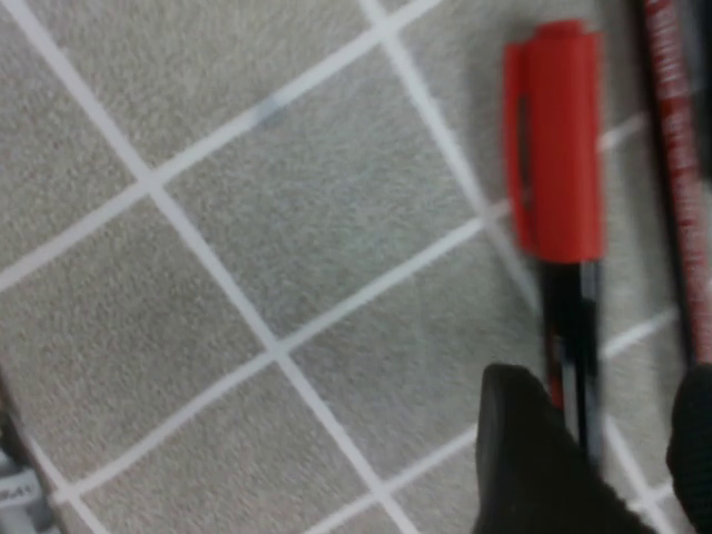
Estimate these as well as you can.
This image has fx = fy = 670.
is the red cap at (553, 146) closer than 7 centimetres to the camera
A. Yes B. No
B
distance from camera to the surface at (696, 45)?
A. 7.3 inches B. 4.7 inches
B
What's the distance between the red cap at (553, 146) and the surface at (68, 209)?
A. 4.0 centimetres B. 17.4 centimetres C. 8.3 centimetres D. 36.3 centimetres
C
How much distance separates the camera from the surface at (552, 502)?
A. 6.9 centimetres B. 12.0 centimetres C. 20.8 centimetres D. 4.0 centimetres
A
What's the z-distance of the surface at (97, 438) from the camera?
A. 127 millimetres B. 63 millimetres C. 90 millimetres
A
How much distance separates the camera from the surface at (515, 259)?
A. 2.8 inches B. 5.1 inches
B
